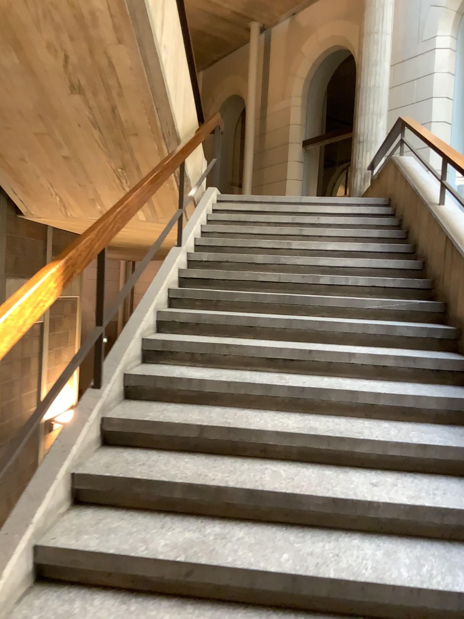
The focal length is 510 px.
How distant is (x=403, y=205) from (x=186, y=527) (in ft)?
12.5

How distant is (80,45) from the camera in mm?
3918

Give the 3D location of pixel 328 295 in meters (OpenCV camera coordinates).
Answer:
(0.71, -0.06, 3.71)

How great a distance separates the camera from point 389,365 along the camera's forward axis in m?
2.97

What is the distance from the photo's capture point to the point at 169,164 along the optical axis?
3.41 meters

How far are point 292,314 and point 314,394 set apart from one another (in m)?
0.86

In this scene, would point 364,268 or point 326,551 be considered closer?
point 326,551

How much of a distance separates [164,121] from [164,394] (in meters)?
2.77

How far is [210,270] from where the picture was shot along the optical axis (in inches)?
165

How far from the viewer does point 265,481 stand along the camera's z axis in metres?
2.13

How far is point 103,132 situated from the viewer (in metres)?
4.77

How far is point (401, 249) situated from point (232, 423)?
8.73 feet

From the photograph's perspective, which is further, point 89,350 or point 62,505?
point 89,350

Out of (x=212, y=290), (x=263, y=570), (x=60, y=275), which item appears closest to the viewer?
(x=263, y=570)

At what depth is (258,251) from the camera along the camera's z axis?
4.46 meters

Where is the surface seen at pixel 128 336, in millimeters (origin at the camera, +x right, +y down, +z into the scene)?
(-597, 193, 2975)

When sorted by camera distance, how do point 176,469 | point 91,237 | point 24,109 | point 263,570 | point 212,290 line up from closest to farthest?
point 263,570 < point 176,469 < point 91,237 < point 212,290 < point 24,109

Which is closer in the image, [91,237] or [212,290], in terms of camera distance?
[91,237]

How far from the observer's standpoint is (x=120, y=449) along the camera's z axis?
7.92 ft

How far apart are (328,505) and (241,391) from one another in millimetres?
863

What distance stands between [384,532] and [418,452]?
1.50ft

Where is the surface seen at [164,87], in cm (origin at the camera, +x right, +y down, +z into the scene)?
(-56, -181, 430)

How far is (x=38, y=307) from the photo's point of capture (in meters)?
1.86
